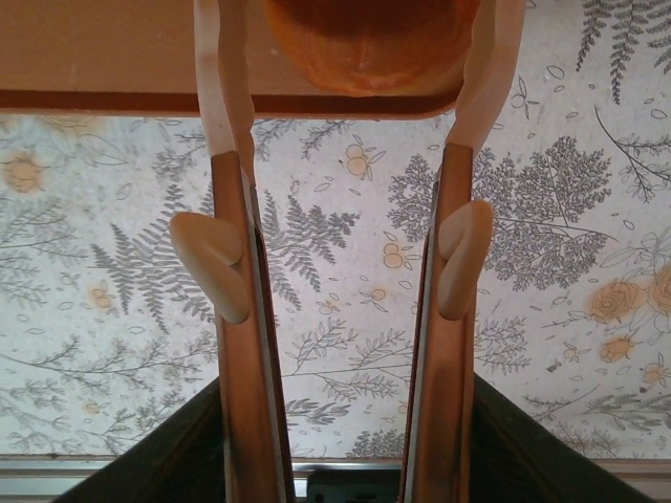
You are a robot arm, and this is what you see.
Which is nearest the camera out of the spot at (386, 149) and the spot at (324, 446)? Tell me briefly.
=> The spot at (386, 149), by the look of it.
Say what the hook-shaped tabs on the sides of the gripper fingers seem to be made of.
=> They seem to be made of smooth plastic or rubber.
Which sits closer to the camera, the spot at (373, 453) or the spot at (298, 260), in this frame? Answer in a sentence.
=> The spot at (298, 260) is in front.
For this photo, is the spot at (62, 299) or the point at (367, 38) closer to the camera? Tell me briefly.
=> Should be the point at (367, 38).
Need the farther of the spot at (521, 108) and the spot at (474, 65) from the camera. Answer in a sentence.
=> It's the spot at (521, 108).
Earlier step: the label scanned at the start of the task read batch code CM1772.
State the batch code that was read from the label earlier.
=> The batch code read earlier was CM1772.
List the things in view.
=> A rounded orange object, an orange-brown tray-like surface, a cloth or covering with a plant print, and two gripper fingers are in view.
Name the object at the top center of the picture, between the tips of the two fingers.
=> A rounded orange object
